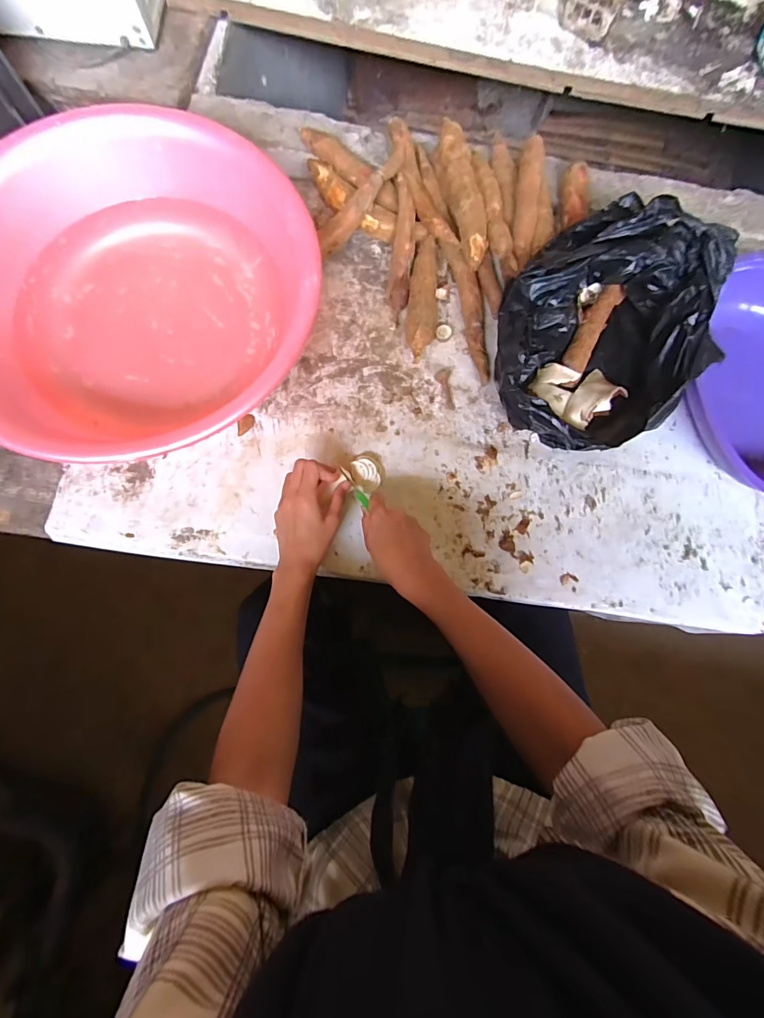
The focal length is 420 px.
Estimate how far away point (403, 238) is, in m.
0.54
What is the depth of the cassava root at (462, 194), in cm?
54.8
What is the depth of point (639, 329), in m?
0.45
